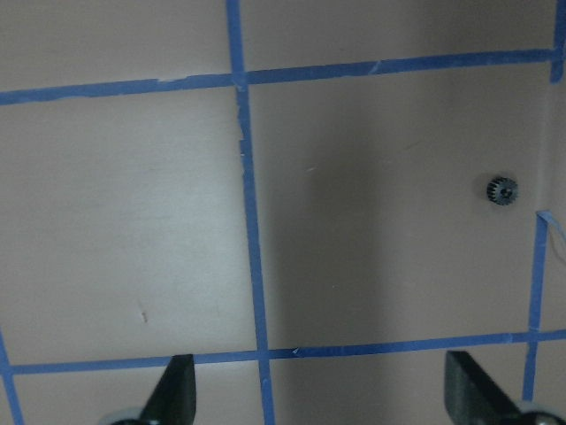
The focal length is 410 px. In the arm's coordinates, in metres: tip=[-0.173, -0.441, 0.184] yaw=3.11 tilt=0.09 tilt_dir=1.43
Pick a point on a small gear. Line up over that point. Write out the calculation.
Small gear: pixel (501, 188)
Spot straight below the gripper: (303, 236)
Error right in the picture ≈ 0.162 m
Error up in the picture ≈ 0.038 m
Picture right, in the arm's axes = (cos(yaw), sin(yaw)) = (cos(3.11), sin(3.11)) = (-1.000, 0.032)
Picture up, in the arm's axes = (-sin(yaw), cos(yaw)) = (-0.032, -1.000)
Move = error right · picture right + error up · picture up = 0.162 · (-1.000, 0.032) + 0.038 · (-0.032, -1.000) = (-0.163, -0.033) m
New position = tip + move = (-0.173, -0.441) + (-0.163, -0.033) = (-0.336, -0.474) m
Length of the move = √((-0.163)² + (-0.033)²) = 0.166 m
Lined up already (within 0.02 m)? 0.166 ≥ 0.02, so no
